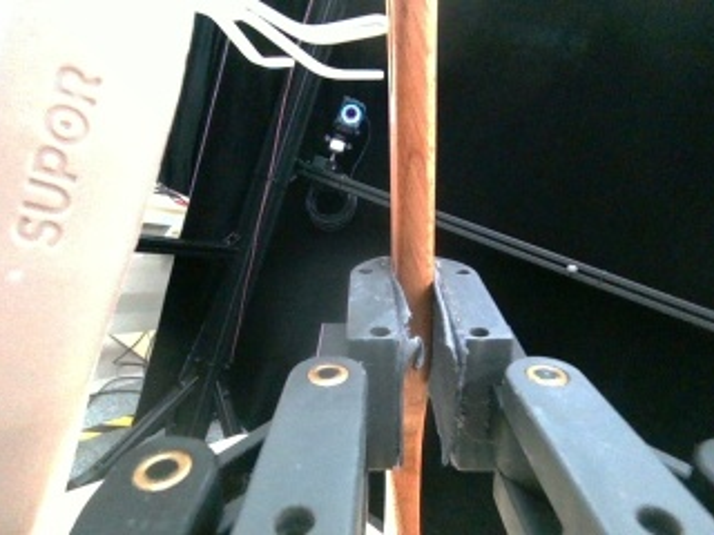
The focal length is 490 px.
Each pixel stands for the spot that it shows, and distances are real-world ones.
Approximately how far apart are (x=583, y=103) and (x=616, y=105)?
0.07 meters

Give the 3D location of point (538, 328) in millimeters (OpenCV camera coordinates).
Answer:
(433, 146, 1143)

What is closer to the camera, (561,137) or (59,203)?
(59,203)

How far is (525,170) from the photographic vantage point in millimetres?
1167

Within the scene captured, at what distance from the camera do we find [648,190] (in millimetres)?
1034

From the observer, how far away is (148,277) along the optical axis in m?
1.71

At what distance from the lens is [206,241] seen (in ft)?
4.42

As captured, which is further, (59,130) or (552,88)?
(552,88)

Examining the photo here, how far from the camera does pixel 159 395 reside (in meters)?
1.45

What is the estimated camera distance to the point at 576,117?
1108 mm

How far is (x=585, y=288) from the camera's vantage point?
109.0 centimetres

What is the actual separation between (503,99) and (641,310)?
59.5cm

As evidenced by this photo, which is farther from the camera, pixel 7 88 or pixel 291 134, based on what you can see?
pixel 291 134

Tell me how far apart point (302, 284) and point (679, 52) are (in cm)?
110.4

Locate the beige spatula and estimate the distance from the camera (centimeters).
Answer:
(36, 277), 6.3 centimeters

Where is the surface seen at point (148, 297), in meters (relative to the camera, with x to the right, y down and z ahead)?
(-0.746, 0.108, 1.740)

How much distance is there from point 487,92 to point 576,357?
0.68 meters

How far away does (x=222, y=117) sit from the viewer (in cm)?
125.5

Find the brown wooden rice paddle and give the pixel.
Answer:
(411,168)
